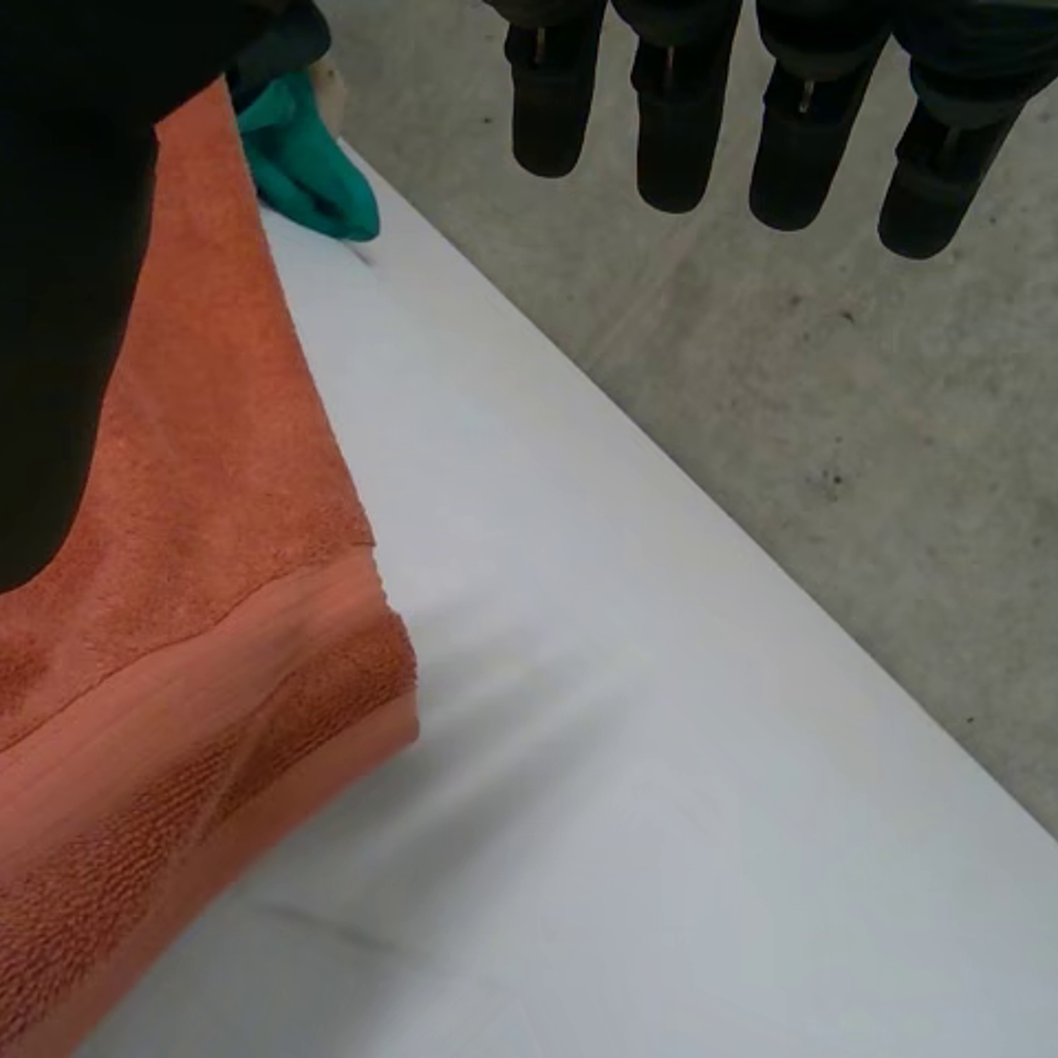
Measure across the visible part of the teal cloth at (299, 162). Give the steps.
Actual size ~ 10.4 cm
Opposite edges: (260, 93), (341, 237)
Size in the image = sqrt((341 - 260)**2 + (237 - 93)**2) = 165 px
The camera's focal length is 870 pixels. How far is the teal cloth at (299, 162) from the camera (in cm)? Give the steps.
Depth = focal length * actual size / size in the image = 870 * 10.4 / 165 = 54.8 cm
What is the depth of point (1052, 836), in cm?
60.2
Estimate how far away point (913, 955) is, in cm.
39.2
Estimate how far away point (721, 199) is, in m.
0.652
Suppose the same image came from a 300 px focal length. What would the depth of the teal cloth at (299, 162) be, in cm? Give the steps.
Depth = focal length * actual size / size in the image = 300 * 10.4 / 165 = 18.9 cm
